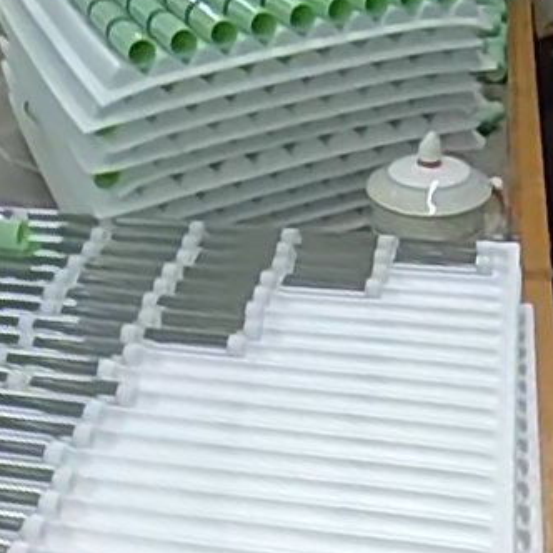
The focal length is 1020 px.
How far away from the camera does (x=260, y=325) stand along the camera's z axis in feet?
2.01

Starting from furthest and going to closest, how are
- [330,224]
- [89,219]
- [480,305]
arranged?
1. [330,224]
2. [89,219]
3. [480,305]

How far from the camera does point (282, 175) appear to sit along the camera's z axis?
2.491ft

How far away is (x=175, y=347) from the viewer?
596mm

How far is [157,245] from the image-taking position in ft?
2.27

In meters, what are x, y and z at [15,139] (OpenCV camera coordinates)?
(-0.266, -0.140, 1.032)

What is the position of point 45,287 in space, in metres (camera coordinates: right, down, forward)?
(-0.146, 0.007, 0.647)

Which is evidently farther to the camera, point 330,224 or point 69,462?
point 330,224

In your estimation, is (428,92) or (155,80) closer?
(155,80)

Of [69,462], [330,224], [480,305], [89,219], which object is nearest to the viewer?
[69,462]

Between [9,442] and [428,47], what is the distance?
16.39 inches

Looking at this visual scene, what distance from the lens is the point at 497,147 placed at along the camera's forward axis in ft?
3.26

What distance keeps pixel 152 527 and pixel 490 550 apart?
0.499ft

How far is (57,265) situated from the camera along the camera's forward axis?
671 mm

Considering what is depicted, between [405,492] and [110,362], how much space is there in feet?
0.61

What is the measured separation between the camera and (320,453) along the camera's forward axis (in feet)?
1.71

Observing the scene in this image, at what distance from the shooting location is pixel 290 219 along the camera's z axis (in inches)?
30.71

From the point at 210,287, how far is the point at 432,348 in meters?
0.14

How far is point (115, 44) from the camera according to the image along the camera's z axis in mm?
699

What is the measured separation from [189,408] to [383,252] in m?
0.18

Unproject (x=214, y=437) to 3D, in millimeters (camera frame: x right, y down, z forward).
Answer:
(-32, 83, 536)

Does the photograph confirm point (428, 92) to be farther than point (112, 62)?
Yes

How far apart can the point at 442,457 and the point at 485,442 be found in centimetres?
2.5
